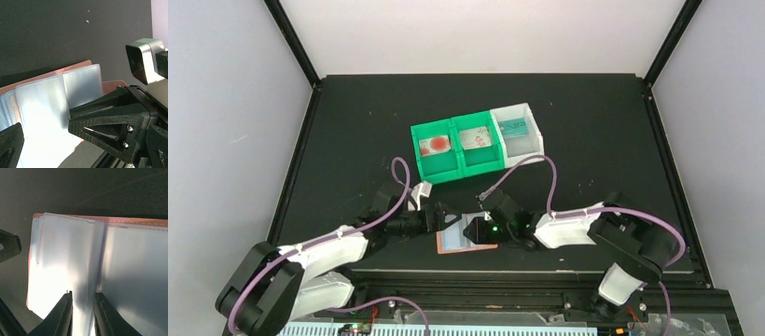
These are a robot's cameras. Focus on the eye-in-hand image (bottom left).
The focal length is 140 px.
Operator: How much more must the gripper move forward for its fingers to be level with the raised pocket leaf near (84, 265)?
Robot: 0.7 centimeters
